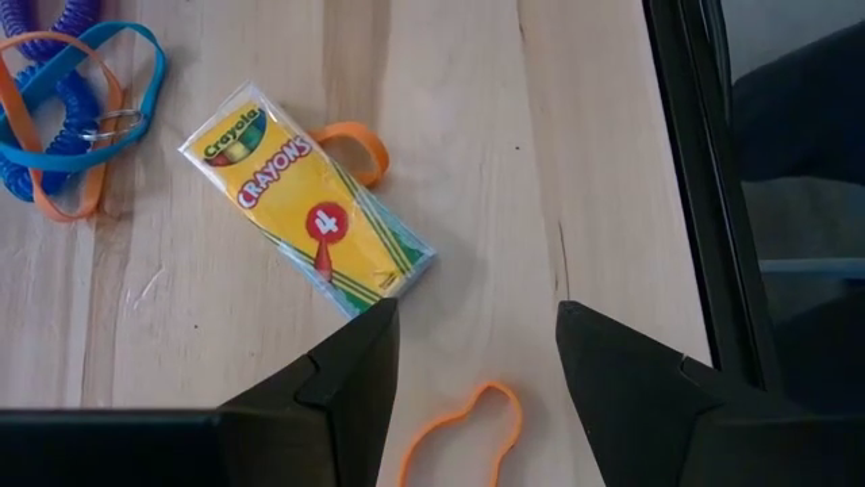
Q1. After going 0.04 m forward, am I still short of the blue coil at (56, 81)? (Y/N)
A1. Y.

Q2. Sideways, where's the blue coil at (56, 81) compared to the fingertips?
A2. Left 0.164 m.

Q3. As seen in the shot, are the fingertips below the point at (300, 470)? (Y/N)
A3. N.

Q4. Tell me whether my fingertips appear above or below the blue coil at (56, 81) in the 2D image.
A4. Below.

